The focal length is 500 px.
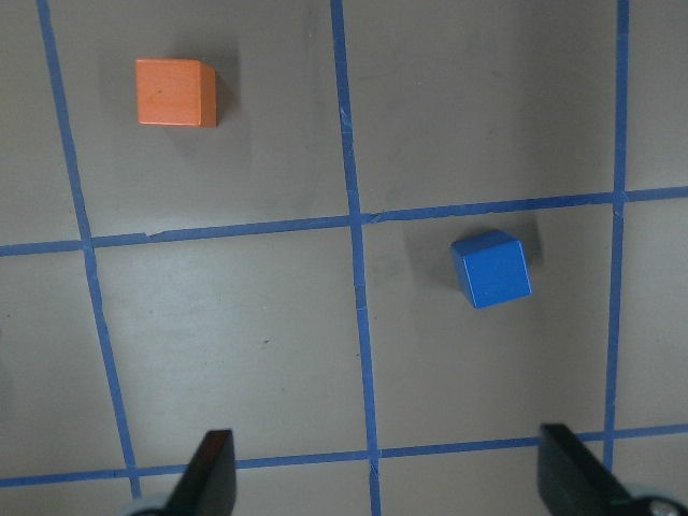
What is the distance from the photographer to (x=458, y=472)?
511 mm

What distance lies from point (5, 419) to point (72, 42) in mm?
367

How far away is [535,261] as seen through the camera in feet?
1.518

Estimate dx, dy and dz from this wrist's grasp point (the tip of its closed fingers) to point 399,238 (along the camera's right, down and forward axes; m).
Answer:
(0.037, -0.076, 0.297)

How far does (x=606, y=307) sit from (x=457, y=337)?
5.65 inches

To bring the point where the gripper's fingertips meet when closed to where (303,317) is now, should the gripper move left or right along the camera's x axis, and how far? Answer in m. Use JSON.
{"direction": "left", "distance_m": 0.052}

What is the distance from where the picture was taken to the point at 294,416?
49.6 centimetres

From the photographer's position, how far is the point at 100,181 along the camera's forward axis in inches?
17.46

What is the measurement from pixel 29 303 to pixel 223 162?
229 millimetres

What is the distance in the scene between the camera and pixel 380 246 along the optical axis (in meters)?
0.458

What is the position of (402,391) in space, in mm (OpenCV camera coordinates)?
(55, 131, 491)

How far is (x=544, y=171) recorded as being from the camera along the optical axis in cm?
44.5

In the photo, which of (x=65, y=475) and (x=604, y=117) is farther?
(x=65, y=475)

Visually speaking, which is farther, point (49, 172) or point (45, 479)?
point (45, 479)

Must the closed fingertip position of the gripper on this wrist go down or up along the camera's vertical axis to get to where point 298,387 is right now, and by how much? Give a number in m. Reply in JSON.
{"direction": "down", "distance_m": 0.069}

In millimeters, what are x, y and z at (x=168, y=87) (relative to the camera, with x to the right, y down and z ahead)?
(-135, -130, 380)

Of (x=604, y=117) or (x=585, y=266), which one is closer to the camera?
(x=604, y=117)

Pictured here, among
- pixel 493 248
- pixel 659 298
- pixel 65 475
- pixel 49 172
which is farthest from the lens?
pixel 65 475

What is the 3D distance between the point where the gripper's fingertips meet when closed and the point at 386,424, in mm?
356

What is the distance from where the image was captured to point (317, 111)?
43.2 centimetres

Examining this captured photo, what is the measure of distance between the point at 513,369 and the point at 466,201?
172 millimetres

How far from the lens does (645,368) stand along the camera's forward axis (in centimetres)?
48.7

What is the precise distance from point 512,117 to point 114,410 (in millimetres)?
465

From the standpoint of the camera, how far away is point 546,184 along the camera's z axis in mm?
447

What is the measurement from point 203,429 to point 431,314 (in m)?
0.253

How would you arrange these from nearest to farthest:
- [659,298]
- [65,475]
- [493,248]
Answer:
1. [493,248]
2. [659,298]
3. [65,475]

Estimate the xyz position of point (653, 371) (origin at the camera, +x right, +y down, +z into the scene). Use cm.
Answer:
(30.0, 11.1, 48.8)
